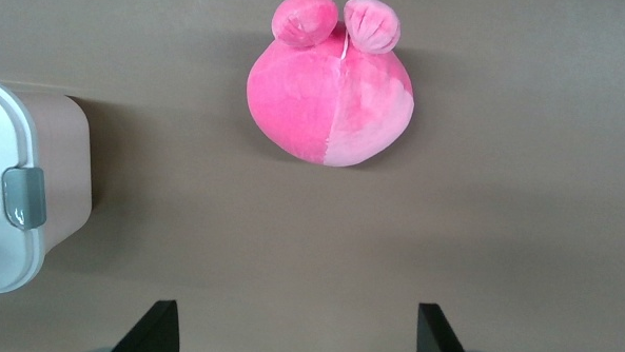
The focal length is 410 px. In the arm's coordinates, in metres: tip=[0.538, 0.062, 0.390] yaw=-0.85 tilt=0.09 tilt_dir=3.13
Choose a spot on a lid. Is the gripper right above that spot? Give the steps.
Lid: at (16, 176)
Spot straight below the gripper: (335, 156)
Error right in the picture ≈ -0.321 m
Error up in the picture ≈ 0.005 m (measured in the arm's xy plane; from this camera angle, the point appears below the landing spot)
Picture right, in the arm's axes = (cos(yaw), sin(yaw)) = (cos(-0.85), sin(-0.85)) = (0.660, -0.751)
Picture up, in the arm's axes = (-sin(yaw), cos(yaw)) = (0.751, 0.660)
Move = error right · picture right + error up · picture up = -0.321 · (0.660, -0.751) + 0.005 · (0.751, 0.660) = (-0.208, 0.244) m
Goal = tip + move = (0.538, 0.062) + (-0.208, 0.244) = (0.330, 0.306) m
Length of the move = √((-0.208)² + 0.244²) = 0.321 m
Lined up (within 0.02 m)? 0.321 ≥ 0.02, so no
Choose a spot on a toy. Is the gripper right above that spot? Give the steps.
Toy: at (330, 94)
Spot straight below the gripper: (335, 156)
Error right in the picture ≈ 0.001 m
Error up in the picture ≈ 0.084 m
Picture right, in the arm's axes = (cos(yaw), sin(yaw)) = (cos(-0.85), sin(-0.85)) = (0.660, -0.751)
Picture up, in the arm's axes = (-sin(yaw), cos(yaw)) = (0.751, 0.660)
Move = error right · picture right + error up · picture up = 0.001 · (0.660, -0.751) + 0.084 · (0.751, 0.660) = (0.064, 0.055) m
Goal = tip + move = (0.538, 0.062) + (0.064, 0.055) = (0.602, 0.117) m
Length of the move = √(0.064² + 0.055²) = 0.084 m
Lined up (within 0.02 m)? 0.084 ≥ 0.02, so no
